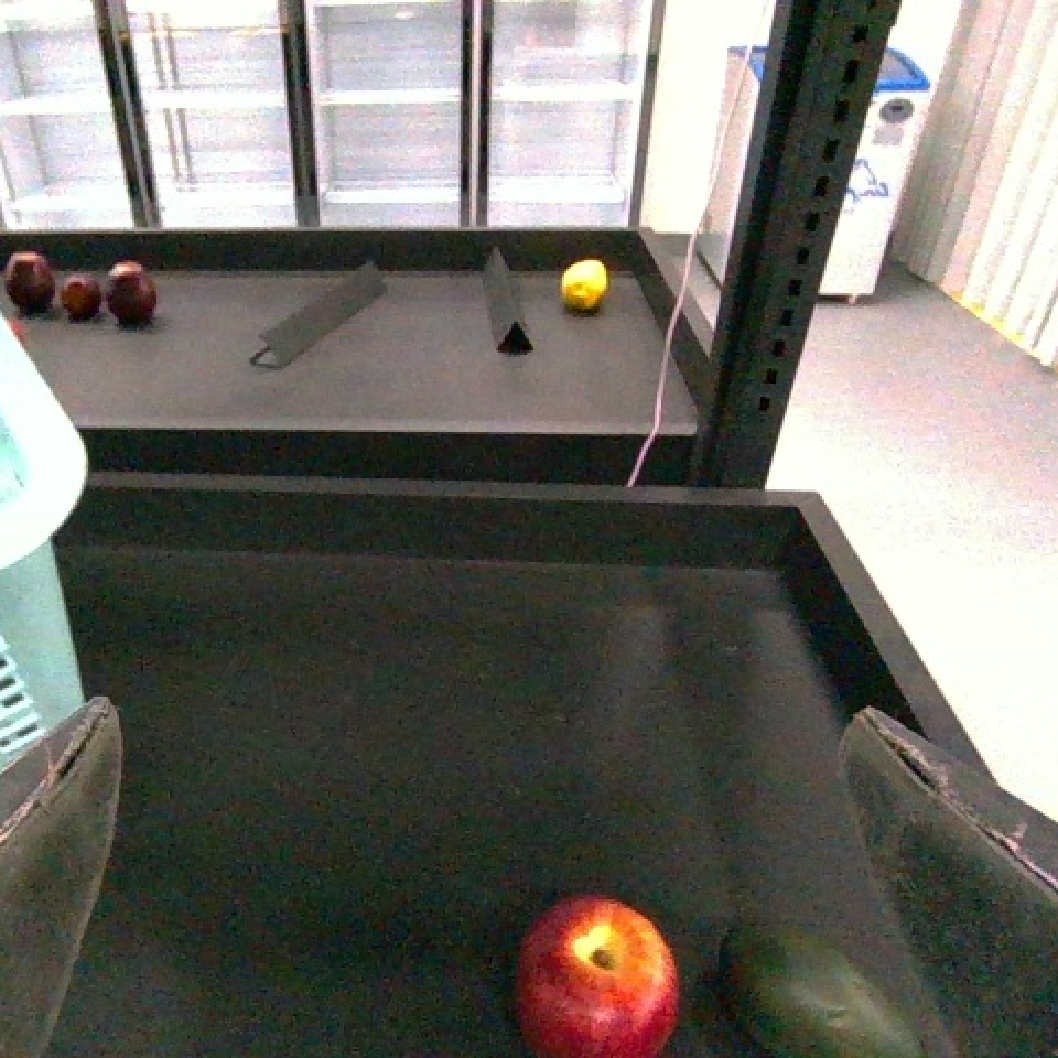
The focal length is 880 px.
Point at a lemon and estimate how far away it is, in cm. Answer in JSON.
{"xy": [585, 285], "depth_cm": 131.1}
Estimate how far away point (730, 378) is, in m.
0.766
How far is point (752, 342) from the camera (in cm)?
73.5
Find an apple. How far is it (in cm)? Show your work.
Location: (600, 979)
Edge pixels: (516, 976), (677, 976)
Size in pixels = 677 - 516 = 161 px
Real size ≈ 7.9 cm
Distance from the camera = focal length · real size / size in pixels = 880 · 7.9 / 161 = 43.2 cm
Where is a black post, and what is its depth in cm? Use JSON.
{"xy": [794, 245], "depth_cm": 67.5}
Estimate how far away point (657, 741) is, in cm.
63.0
